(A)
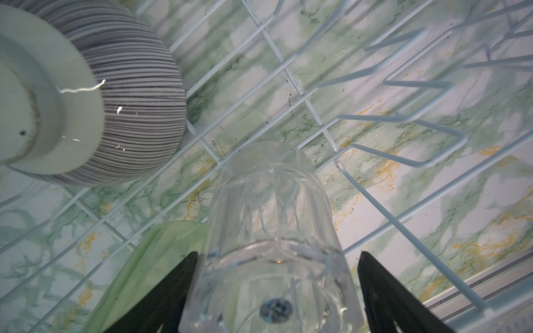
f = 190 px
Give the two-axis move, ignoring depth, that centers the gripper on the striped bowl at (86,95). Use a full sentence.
Aligning the claw with the striped bowl at (86,95) in the gripper's own frame takes 8.6cm to the left and 7.2cm up.
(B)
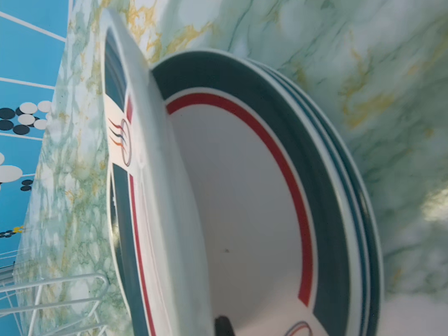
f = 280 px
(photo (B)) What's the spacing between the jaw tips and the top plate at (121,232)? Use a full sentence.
The top plate at (121,232) sits 10.8cm from the gripper's fingertips.
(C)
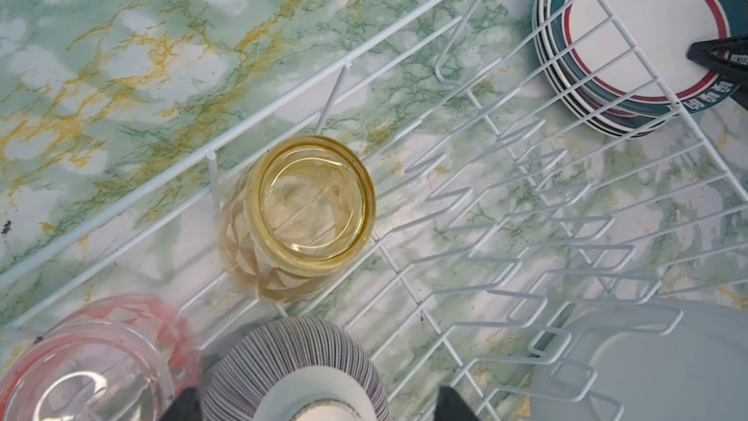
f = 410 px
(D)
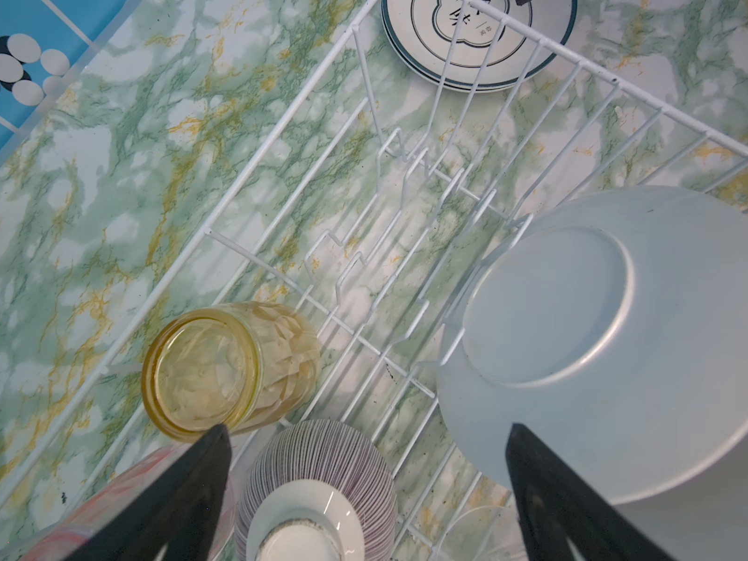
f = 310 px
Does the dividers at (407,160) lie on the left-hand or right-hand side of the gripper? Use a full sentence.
Relative to my fingers, the dividers at (407,160) are on my right.
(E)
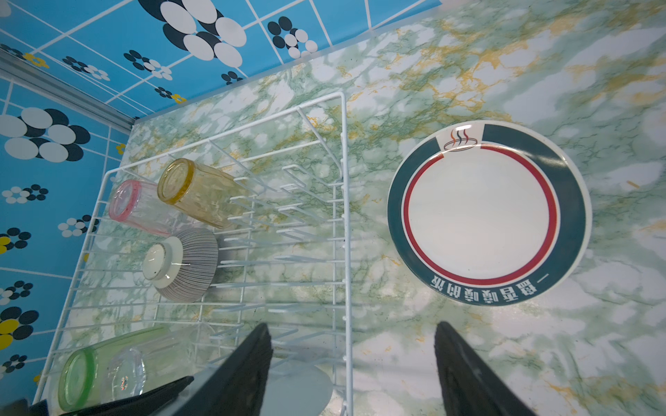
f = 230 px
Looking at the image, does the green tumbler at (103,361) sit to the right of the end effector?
No
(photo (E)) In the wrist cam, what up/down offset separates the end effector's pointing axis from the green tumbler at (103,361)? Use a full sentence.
From the hand camera's perspective, the green tumbler at (103,361) is offset from the gripper centerline by 20.6cm down.
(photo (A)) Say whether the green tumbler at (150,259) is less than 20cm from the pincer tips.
Yes
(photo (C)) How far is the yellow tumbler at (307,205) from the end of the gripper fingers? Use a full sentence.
The separation between the fingertips and the yellow tumbler at (307,205) measures 10.6cm.
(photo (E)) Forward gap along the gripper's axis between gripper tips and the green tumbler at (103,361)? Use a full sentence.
Counting only the direction the gripper points, the green tumbler at (103,361) is ahead of the jaw tips by 11.5cm.
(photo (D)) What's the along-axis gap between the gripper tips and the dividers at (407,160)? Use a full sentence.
The gripper's remaining advance to be level with the dividers at (407,160) is 24.3cm.
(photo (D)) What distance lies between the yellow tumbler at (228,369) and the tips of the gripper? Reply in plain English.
Straight-line range from the fingertips to the yellow tumbler at (228,369): 9.7cm.
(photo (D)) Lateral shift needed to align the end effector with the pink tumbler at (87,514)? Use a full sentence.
To line the gripper up with the pink tumbler at (87,514), it needs to move 14.0cm to the left.
